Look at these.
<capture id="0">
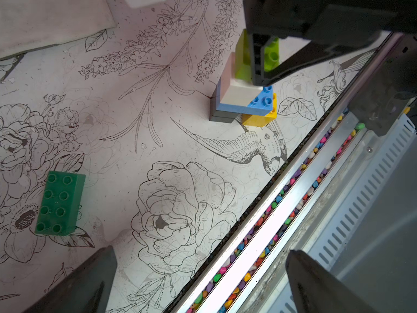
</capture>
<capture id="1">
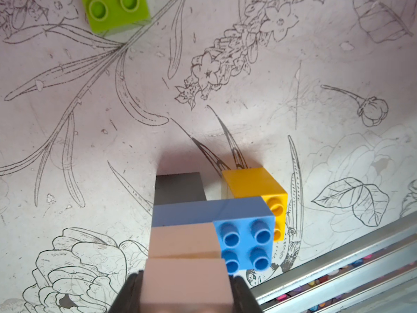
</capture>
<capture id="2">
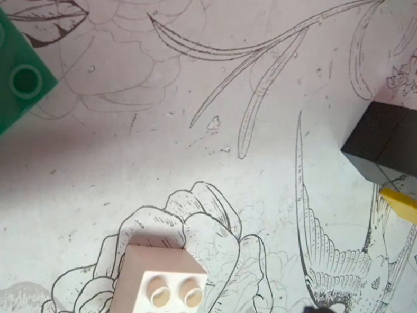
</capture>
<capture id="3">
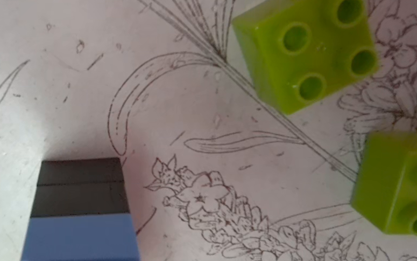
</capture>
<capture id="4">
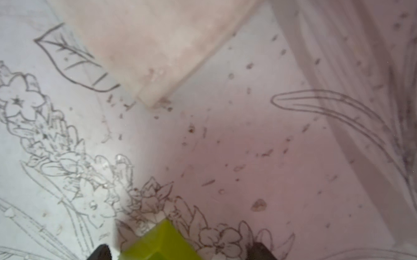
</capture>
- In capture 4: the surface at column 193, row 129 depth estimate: 0.09 m
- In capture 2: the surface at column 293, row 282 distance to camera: 0.22 m
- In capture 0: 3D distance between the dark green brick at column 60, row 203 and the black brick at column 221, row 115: 0.21 m
